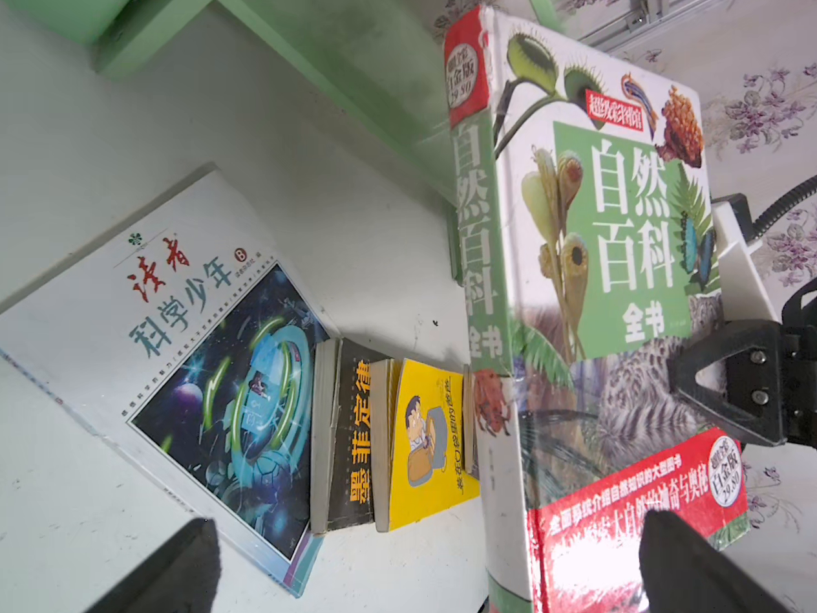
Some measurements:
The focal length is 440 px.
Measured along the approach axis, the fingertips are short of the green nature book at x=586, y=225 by 130 millimeters.
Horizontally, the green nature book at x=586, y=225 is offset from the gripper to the right.
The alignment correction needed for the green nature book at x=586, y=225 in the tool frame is 73 millimeters to the right and 22 millimeters up.
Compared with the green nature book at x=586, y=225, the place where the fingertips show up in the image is lower.
